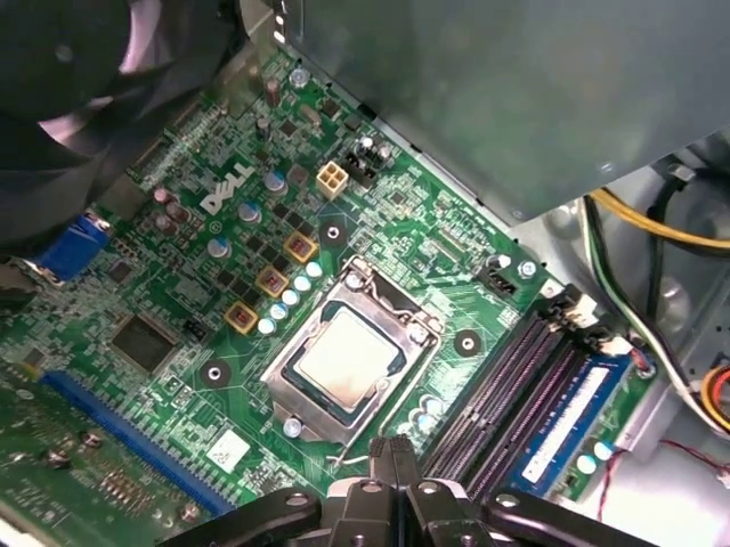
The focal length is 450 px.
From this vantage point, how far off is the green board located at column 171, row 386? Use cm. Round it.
18
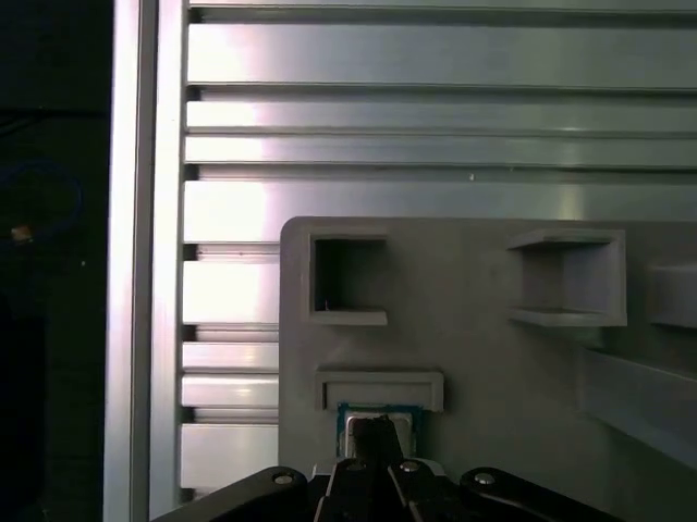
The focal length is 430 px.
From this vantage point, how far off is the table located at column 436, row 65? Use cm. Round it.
21
